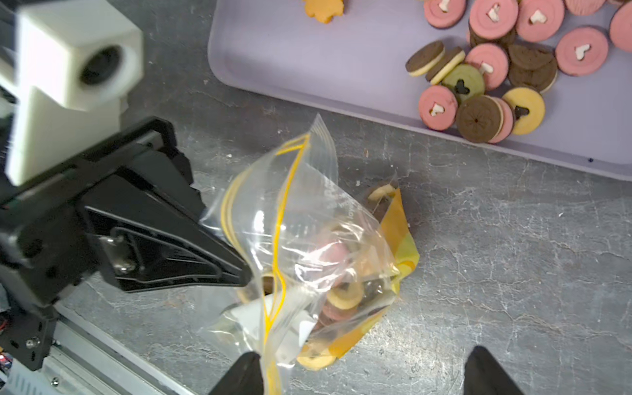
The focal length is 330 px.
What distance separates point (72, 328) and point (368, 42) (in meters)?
0.444

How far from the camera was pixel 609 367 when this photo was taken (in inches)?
8.02

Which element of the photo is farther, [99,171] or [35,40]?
[99,171]

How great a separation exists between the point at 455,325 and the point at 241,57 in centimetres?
29.3

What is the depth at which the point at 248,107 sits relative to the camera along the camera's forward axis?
32.5cm

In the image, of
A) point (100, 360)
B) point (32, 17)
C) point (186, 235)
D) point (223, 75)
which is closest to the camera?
point (32, 17)

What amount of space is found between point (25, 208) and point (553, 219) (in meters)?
0.300

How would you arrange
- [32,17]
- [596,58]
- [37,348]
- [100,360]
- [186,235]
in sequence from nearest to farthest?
1. [32,17]
2. [186,235]
3. [596,58]
4. [100,360]
5. [37,348]

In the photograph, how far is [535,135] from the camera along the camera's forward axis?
8.67 inches

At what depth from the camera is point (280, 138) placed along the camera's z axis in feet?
1.019

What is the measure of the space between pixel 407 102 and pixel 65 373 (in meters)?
0.473

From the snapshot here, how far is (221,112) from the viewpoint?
0.338m

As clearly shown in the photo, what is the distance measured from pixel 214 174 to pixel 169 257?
0.162m

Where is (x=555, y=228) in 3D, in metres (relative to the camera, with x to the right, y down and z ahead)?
(0.173, 0.021, 0.217)

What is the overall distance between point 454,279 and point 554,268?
70 millimetres

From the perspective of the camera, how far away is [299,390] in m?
0.302

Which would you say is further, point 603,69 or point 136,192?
point 603,69

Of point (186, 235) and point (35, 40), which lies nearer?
point (35, 40)

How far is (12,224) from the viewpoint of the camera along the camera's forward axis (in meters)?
0.152

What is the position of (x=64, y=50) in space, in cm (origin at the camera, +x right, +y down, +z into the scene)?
(-8.5, -4.7, 12.4)

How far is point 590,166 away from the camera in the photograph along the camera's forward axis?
0.677 feet

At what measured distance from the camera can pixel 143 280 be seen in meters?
0.194

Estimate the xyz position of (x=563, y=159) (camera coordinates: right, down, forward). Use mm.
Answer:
(177, -25, 214)
